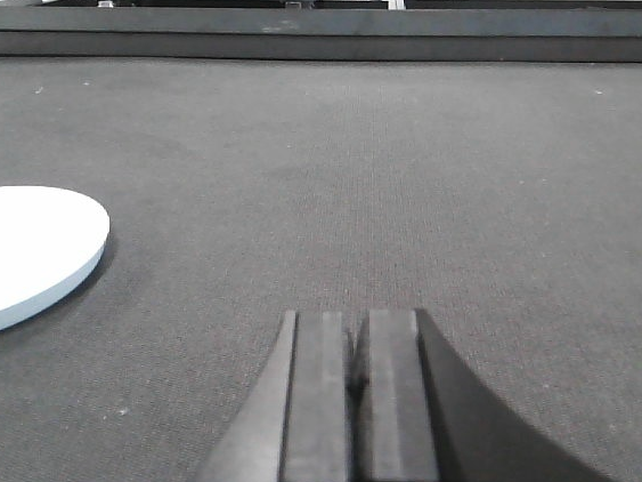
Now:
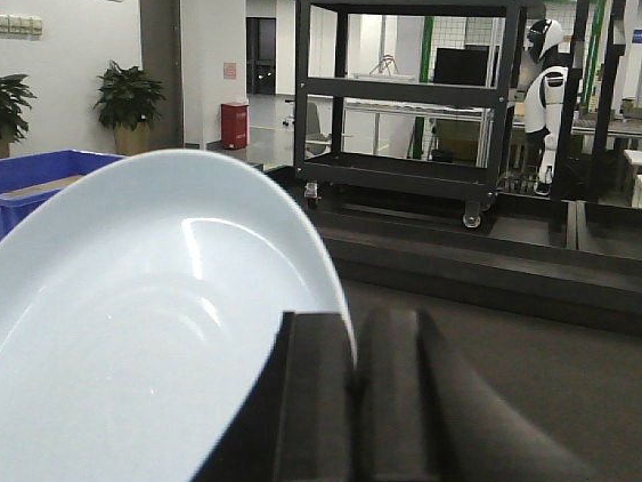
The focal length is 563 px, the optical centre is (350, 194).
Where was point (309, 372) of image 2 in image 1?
on the gripper
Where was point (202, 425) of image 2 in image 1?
out of view
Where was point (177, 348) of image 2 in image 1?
out of view
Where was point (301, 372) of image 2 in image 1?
on the gripper
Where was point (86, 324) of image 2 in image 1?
out of view
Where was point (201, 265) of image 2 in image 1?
out of view
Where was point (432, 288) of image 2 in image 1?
[252, 49]
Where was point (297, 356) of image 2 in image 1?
on the gripper
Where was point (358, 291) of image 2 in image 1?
[168, 63]
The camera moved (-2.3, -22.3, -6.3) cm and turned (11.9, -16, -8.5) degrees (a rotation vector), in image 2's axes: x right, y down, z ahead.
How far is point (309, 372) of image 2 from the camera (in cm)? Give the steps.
In image 1: it moves with the camera, so can't triangulate
Depth by eye ≈ 9.0 cm
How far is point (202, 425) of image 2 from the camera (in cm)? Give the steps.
In image 1: out of view, so can't triangulate
Depth by eye ≈ 17.0 cm
